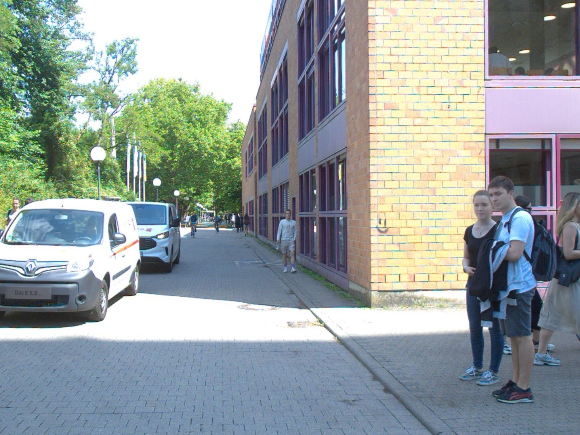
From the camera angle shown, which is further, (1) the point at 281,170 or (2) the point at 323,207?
(1) the point at 281,170

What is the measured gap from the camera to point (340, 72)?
1458 cm

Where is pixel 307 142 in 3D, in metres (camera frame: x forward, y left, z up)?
(18.58, -0.49, 2.08)

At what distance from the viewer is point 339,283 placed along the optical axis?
13705 mm

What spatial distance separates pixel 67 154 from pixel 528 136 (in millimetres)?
34395

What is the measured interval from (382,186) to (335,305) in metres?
2.25

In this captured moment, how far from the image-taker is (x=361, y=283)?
38.4 feet

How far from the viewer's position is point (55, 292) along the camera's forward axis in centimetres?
873

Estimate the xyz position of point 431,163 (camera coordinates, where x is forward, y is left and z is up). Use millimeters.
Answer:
(10911, -2380, 869)

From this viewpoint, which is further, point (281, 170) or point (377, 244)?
point (281, 170)

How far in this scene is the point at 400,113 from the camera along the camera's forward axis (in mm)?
10852

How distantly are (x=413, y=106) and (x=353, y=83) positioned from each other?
5.19ft

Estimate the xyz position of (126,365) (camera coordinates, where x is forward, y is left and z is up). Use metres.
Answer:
(6.74, 1.74, -1.50)

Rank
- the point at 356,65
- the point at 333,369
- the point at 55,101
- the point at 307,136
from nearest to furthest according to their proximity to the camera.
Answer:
the point at 333,369 < the point at 356,65 < the point at 307,136 < the point at 55,101

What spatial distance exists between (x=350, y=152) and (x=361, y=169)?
1068mm

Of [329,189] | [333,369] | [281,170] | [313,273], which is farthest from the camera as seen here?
[281,170]

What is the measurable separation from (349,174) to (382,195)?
1904 millimetres

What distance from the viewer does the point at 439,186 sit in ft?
35.8

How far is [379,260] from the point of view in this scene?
1084 centimetres

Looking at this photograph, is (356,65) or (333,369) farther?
(356,65)

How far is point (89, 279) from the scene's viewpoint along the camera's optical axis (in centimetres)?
888

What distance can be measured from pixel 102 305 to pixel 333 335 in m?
3.46

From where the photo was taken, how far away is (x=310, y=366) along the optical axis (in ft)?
22.8
